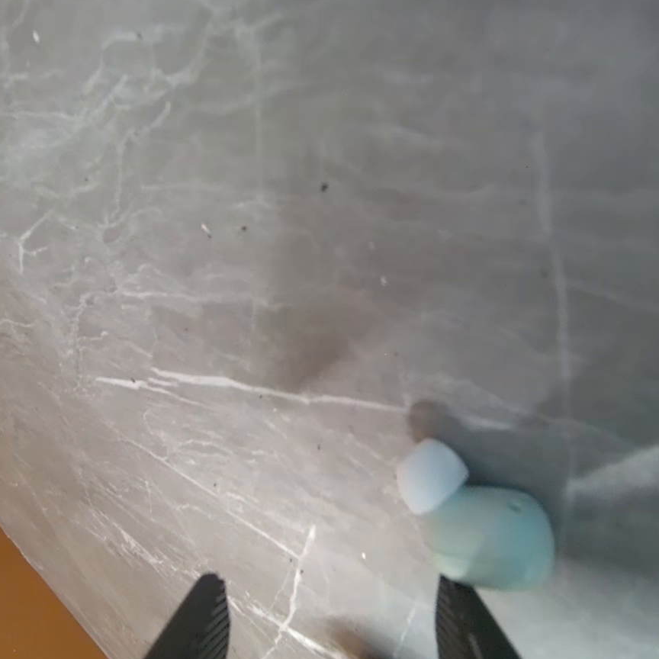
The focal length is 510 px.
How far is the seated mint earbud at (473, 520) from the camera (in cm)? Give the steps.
True size ≈ 1.7 cm
Edges: (442, 572), (493, 487)
Size in pixels = √((493 - 442)² + (572 - 487)²) = 99 px
Depth = focal length × true size / size in pixels = 510 × 1.7 / 99 = 8.8 cm
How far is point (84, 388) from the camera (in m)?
0.187
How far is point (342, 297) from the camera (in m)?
0.092
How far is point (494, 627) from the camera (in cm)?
7.8
